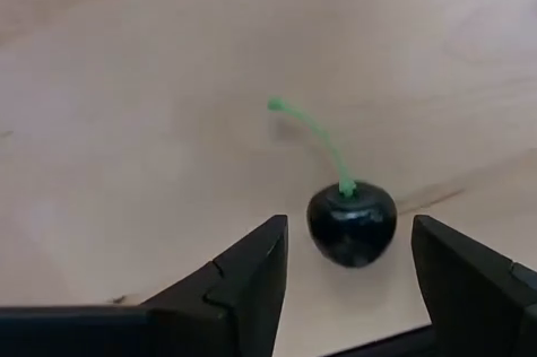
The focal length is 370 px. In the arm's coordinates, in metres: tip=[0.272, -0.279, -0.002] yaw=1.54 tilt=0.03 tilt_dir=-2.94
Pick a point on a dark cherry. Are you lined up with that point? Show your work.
Dark cherry: at (351, 223)
Going straight down, the gripper lands at: (357, 234)
Offset right in the picture ≈ -0.002 m
Offset up in the picture ≈ 0.005 m
Picture right, in the arm's axes = (cos(yaw), sin(yaw)) = (cos(1.54), sin(1.54)) = (0.031, 1.000)
Picture up, in the arm's axes = (-sin(yaw), cos(yaw)) = (-1.000, 0.031)
Move = offset right × picture right + offset up × picture up = -0.002 × (0.031, 1.000) + 0.005 × (-1.000, 0.031) = (-0.005, -0.002) m
Goal = tip + move = (0.272, -0.279) + (-0.005, -0.002) = (0.267, -0.281) m
Distance to move = √((-0.005)² + (-0.002)²) = 0.005 m
Lined up (within 0.02 m)? 0.005 < 0.02, so yes
